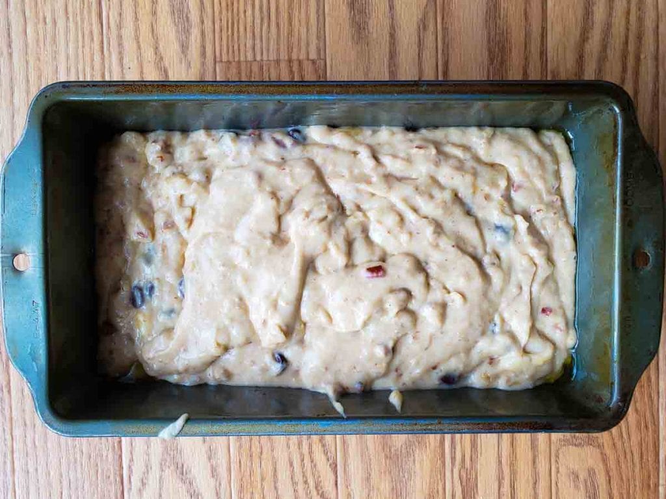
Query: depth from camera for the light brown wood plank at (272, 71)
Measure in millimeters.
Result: 487mm
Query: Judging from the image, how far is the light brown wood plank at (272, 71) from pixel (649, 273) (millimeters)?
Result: 213mm
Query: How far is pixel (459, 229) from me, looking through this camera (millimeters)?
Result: 452mm
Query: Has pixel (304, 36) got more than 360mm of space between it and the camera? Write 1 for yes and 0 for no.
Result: 1
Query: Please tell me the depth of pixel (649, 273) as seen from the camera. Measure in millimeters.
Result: 418mm
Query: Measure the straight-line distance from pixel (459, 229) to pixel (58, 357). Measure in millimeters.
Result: 197mm
